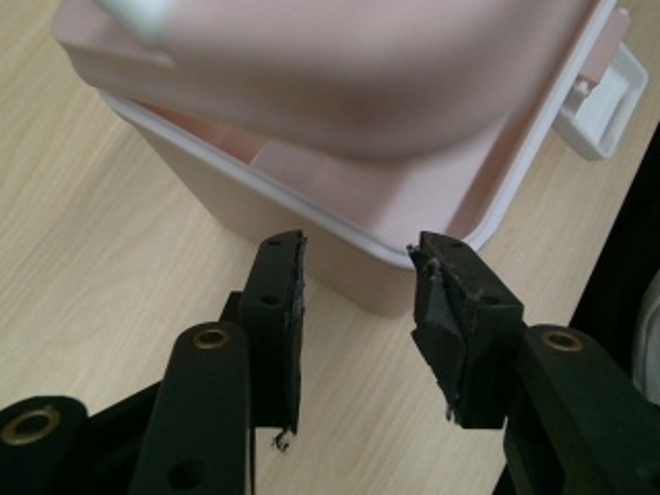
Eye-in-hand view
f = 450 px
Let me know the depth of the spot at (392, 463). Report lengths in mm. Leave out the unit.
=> 240
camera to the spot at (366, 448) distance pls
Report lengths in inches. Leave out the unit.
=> 9.5
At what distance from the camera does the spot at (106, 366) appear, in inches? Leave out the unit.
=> 10.4
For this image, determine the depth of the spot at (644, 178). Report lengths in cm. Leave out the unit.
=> 34.1
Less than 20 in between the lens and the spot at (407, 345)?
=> Yes
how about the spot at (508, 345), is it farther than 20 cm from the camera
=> No
